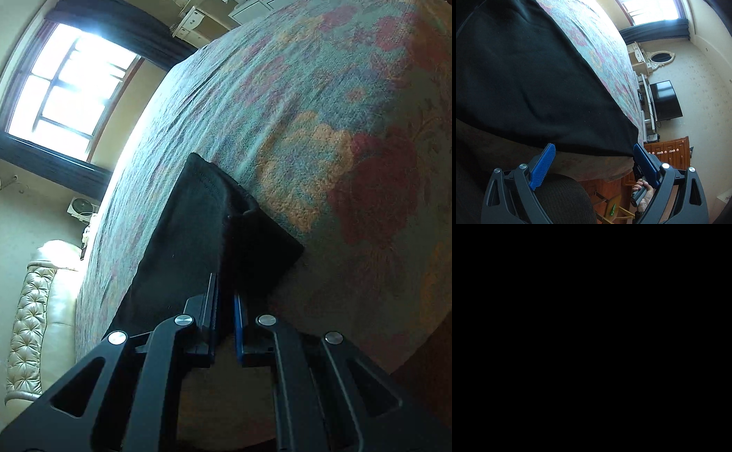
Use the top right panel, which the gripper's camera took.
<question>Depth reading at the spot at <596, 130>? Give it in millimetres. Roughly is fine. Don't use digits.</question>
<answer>One hundred ninety-two millimetres.</answer>
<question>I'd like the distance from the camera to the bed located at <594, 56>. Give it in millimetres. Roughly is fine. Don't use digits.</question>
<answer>Two hundred sixty millimetres.</answer>
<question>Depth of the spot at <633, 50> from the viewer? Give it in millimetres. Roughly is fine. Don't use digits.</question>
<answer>One thousand nine hundred fifty-nine millimetres.</answer>
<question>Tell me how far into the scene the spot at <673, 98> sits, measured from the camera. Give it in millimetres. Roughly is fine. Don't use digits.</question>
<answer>One thousand two hundred ninety-four millimetres.</answer>
